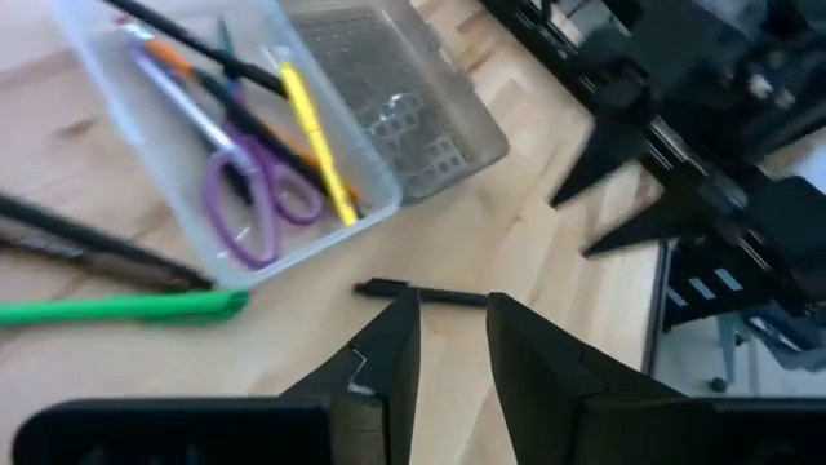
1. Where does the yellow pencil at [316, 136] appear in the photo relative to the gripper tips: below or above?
Above
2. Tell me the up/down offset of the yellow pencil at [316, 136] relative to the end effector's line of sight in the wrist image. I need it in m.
0.022 m up
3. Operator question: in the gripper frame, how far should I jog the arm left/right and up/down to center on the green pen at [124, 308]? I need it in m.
0.158 m left, then 0.050 m down
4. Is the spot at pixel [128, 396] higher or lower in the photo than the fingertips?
Lower
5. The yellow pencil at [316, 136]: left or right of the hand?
Left
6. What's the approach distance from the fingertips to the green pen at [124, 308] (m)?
0.088 m
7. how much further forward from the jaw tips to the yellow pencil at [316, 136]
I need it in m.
0.202 m
